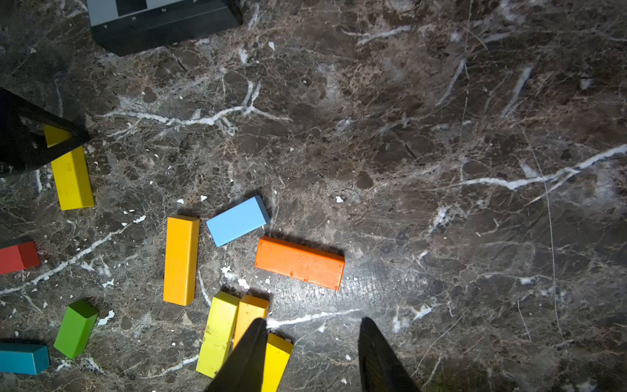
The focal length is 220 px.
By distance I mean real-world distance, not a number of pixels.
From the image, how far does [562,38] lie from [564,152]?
8.7cm

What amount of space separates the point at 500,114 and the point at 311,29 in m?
0.18

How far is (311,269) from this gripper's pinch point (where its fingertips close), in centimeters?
12.1

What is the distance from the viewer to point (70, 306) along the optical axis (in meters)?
0.26

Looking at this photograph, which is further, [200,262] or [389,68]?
[200,262]

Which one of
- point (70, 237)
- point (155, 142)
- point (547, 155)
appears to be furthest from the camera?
point (70, 237)

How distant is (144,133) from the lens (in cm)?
24.2

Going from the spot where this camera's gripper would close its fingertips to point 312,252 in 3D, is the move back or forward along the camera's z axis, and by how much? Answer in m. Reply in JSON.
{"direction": "forward", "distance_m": 0.122}

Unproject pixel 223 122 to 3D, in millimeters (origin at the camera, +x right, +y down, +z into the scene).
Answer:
(-90, -75, 228)

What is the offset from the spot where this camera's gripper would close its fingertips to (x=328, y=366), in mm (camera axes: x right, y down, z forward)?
(18, 116, 142)

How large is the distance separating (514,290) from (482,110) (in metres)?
0.16

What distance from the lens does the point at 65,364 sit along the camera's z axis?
0.954 ft

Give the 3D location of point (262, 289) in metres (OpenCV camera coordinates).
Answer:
(-0.053, 0.091, 0.241)

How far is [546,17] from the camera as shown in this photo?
0.593 ft

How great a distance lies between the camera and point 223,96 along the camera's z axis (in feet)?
0.74

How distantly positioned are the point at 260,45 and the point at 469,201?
243mm

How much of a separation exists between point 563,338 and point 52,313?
0.58 metres

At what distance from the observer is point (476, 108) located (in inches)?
7.65

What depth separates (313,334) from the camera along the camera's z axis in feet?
0.78

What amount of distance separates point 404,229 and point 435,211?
3.2 centimetres

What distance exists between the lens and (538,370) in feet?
0.68

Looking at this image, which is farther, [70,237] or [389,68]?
[70,237]

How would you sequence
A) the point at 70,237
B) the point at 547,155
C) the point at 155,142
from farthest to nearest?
the point at 70,237 > the point at 155,142 > the point at 547,155

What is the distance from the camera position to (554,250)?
196mm

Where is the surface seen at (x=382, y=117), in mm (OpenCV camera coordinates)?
(68, -72, 206)

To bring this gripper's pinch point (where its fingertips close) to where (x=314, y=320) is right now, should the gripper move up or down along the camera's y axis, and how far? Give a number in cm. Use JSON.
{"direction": "down", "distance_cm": 7.0}

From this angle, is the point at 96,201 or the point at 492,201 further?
the point at 96,201
